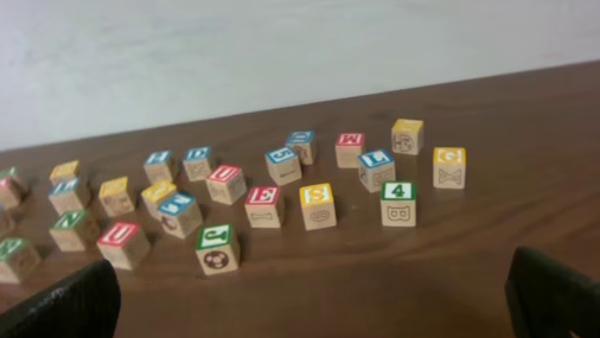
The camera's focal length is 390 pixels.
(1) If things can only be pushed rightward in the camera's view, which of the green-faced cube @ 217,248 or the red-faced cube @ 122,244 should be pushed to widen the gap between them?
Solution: the green-faced cube
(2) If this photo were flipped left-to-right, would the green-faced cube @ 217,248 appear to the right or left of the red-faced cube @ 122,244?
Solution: left
